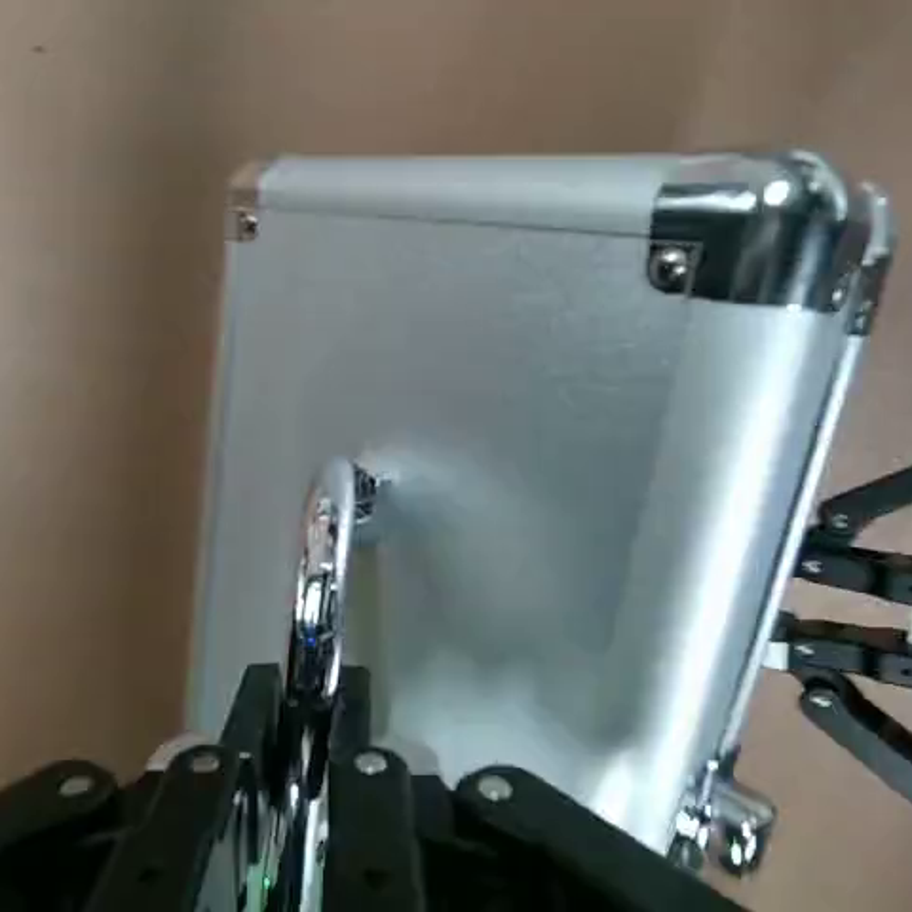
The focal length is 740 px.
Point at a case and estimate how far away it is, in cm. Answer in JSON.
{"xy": [588, 360], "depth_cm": 14.2}
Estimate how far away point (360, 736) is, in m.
0.12
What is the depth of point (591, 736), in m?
0.15
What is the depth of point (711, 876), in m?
0.47
